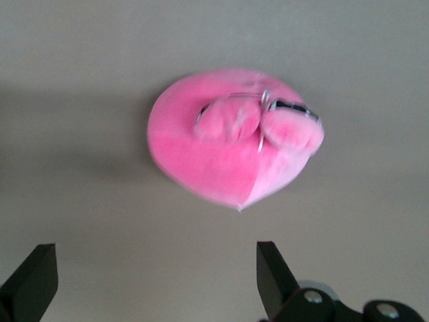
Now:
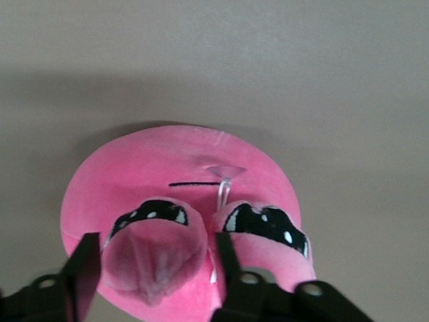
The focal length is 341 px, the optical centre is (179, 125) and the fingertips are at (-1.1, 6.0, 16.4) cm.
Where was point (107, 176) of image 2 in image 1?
[186, 92]
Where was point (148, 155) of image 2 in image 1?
[213, 80]
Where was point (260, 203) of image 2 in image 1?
[290, 100]
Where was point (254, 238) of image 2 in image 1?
[288, 110]
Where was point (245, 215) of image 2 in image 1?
[281, 102]
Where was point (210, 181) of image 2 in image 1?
[256, 92]
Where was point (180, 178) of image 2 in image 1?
[237, 90]
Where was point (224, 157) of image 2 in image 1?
[263, 82]
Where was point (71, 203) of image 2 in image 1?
[160, 113]
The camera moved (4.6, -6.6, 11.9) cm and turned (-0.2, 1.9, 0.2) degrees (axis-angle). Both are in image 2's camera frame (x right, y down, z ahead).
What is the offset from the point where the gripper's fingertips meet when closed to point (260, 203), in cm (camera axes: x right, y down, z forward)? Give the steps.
Match in image 1: (290, 100)
Lens distortion: small
Corrected for the turn = (290, 100) rotated by (0.2, -1.9, -0.2) degrees = (278, 99)
Disparity in y = 99 - 203 = -104 px
Pixels from centre = 99 - 125 = -26 px
Depth = (focal length · move down - pixels from centre · move ahead) / disparity = (341 · (-6.6) - (-26) · 11.9) / (-104) = (-2250.6 - (-309.4)) / (-104) = -1941.2 / (-104) = 18.7 cm
Right of the camera = (x - centre x) · depth / focal length = (260 - 179) · 18.7 / 341 = 4.4 cm
Down from the camera = (y - centre y) · depth / focal length = (203 - 125) · 18.7 / 341 = 4.3 cm
From the fingertips = (right, down, depth) - fingertips = (4.4, 4.3, 18.7) - (-1.1, 6.0, 16.4) = (5.5, -1.7, 2.3) cm
Between the fingers? no
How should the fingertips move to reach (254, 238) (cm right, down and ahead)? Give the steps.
Match in image 1: (288, 110)
Lens distortion: small
Corrected for the turn = (288, 110) rotated by (0.2, -1.9, -0.2) degrees = (276, 109)
Disparity in y = 109 - 238 = -129 px
Pixels from centre = 109 - 125 = -16 px
Depth = (focal length · move down - pixels from centre · move ahead) / disparity = (341 · (-6.6) - (-16) · 11.9) / (-129) = (-2250.6 - (-190.4)) / (-129) = -2060.2 / (-129) = 16.0 cm
Right of the camera = (x - centre x) · depth / focal length = (254 - 179) · 16.0 / 341 = 3.5 cm
Down from the camera = (y - centre y) · depth / focal length = (238 - 125) · 16.0 / 341 = 5.3 cm
From the fingertips = (right, down, depth) - fingertips = (3.5, 5.3, 16.0) - (-1.1, 6.0, 16.4) = (4.6, -0.7, -0.4) cm
Between the fingers? maybe
